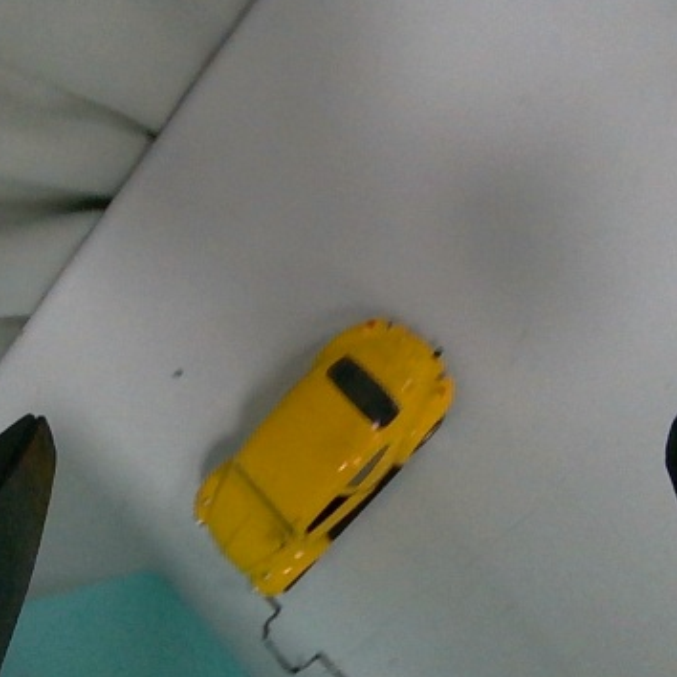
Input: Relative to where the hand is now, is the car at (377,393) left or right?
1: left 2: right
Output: 2
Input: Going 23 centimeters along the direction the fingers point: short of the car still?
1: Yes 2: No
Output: 2
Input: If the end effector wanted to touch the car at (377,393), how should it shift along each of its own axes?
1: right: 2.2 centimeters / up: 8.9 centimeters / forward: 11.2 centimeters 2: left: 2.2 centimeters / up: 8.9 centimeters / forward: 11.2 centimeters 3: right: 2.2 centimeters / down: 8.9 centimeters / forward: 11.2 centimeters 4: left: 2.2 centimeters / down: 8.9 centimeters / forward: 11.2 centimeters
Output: 3
